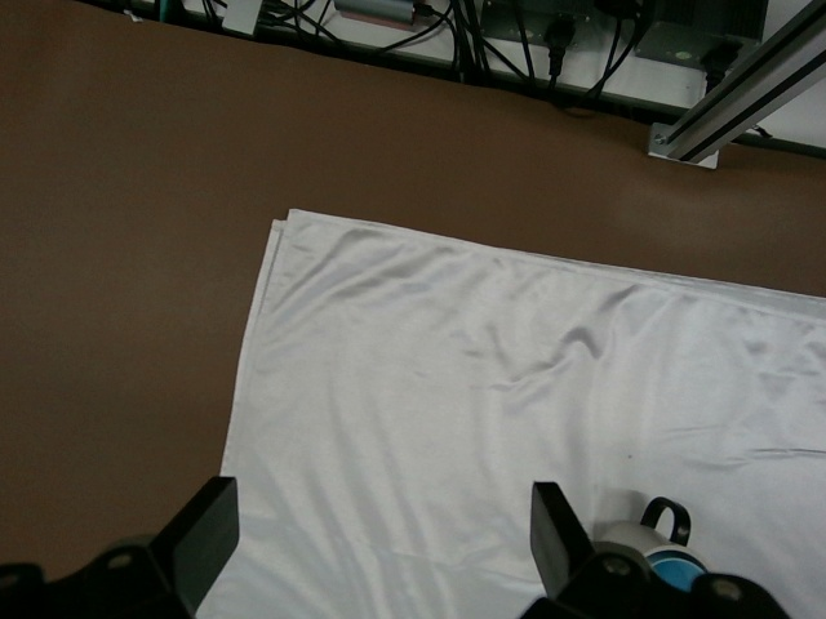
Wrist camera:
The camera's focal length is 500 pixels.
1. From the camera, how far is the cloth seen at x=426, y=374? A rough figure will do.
55 centimeters
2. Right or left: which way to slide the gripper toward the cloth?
Right
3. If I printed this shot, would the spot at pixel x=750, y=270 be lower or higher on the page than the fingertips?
Higher
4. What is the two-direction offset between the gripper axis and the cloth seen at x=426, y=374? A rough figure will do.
Right by 2 centimeters, down by 4 centimeters
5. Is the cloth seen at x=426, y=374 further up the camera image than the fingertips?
Yes
